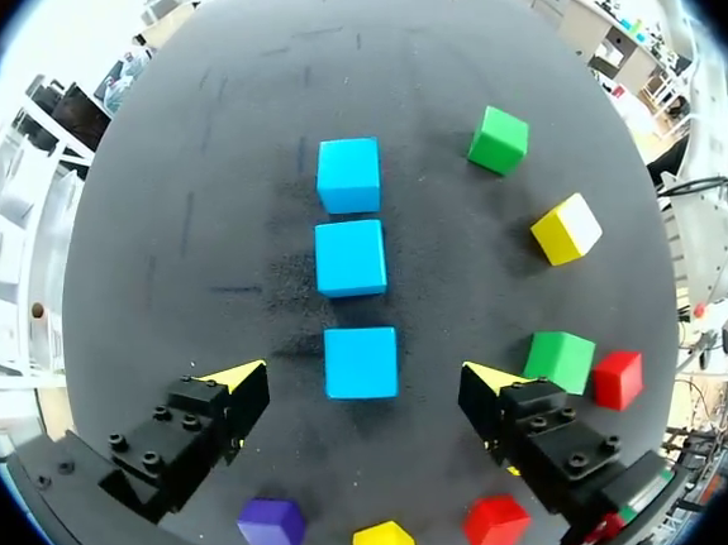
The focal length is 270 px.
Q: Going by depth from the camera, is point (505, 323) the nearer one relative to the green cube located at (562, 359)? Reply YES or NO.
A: NO
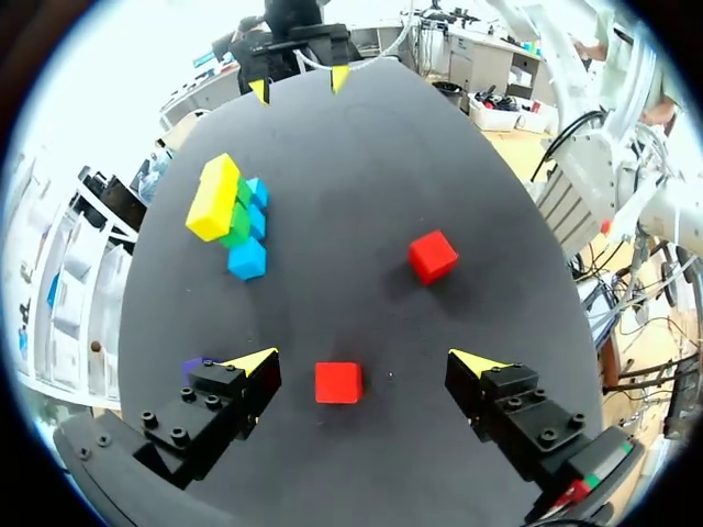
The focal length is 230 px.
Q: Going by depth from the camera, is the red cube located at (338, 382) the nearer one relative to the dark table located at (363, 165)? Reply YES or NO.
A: YES
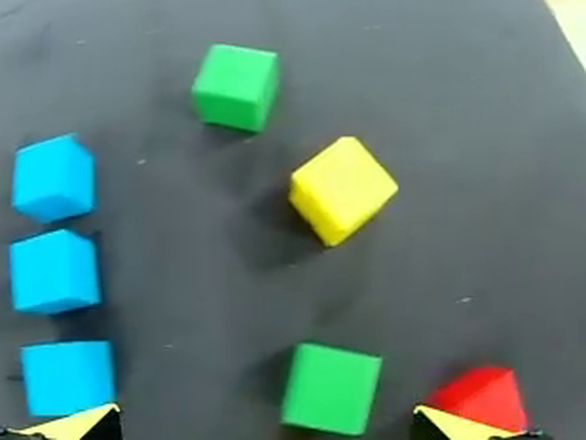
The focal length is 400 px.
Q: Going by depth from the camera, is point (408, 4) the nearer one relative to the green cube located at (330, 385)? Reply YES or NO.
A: NO
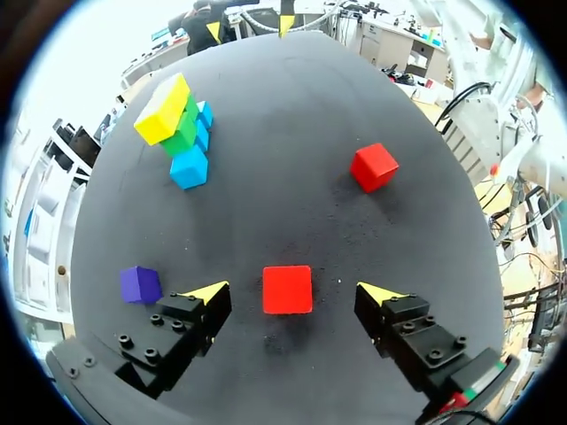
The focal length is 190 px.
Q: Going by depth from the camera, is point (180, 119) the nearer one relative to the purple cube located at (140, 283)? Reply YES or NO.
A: NO
